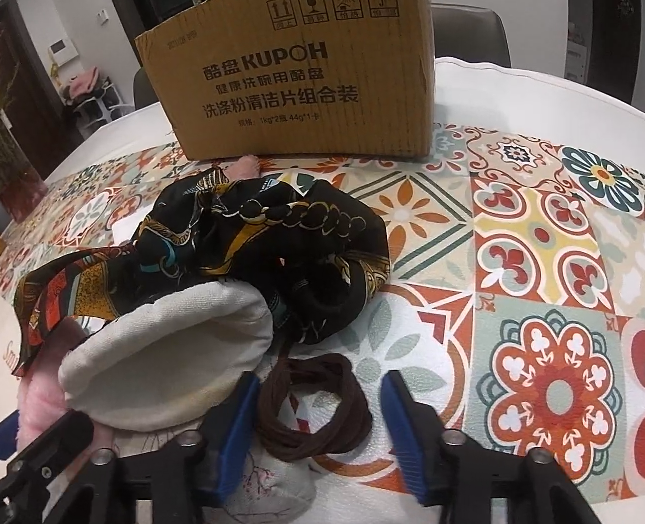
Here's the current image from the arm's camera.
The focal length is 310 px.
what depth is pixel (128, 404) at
10.0 cm
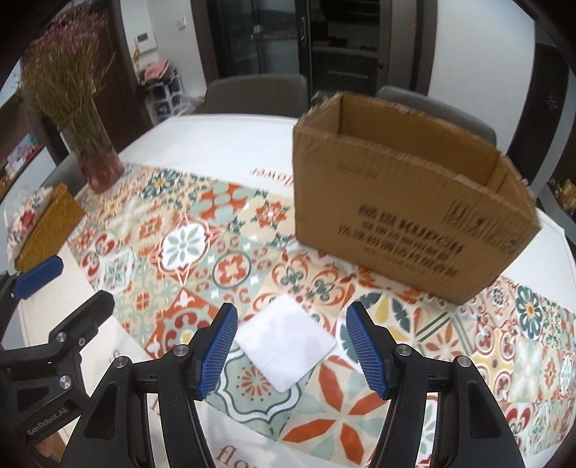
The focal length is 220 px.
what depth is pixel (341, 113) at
24.5 cm
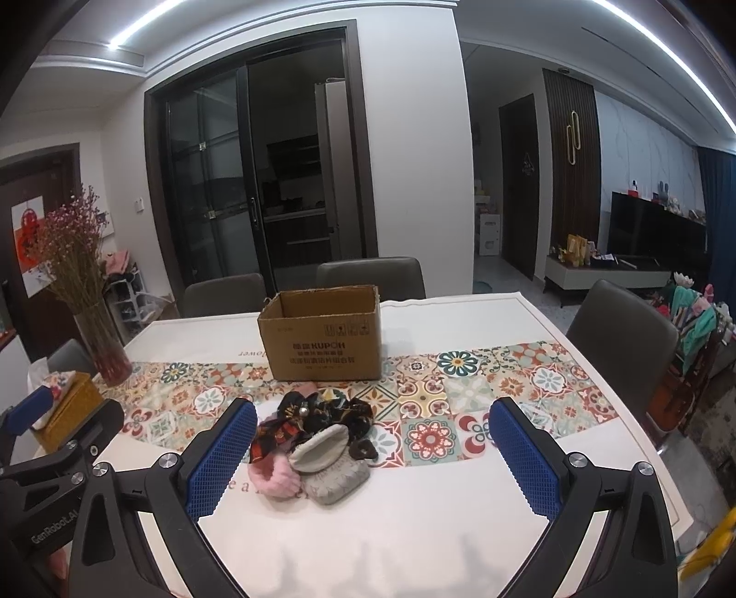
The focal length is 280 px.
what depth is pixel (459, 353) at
62.0 cm
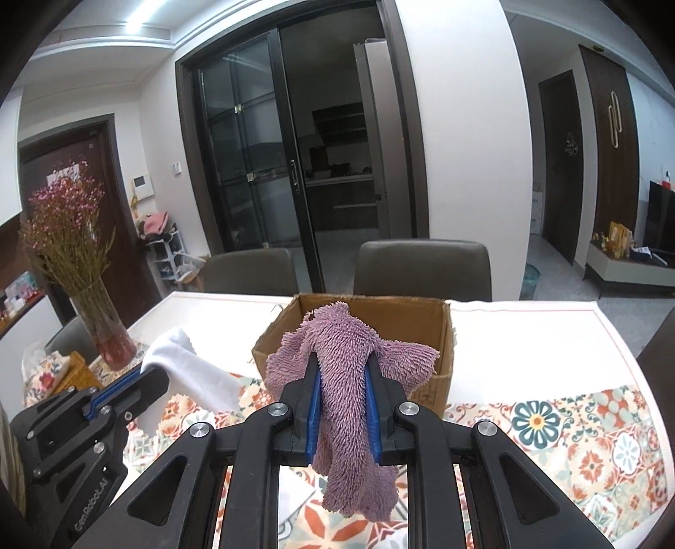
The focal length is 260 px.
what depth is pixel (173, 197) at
164.2 cm
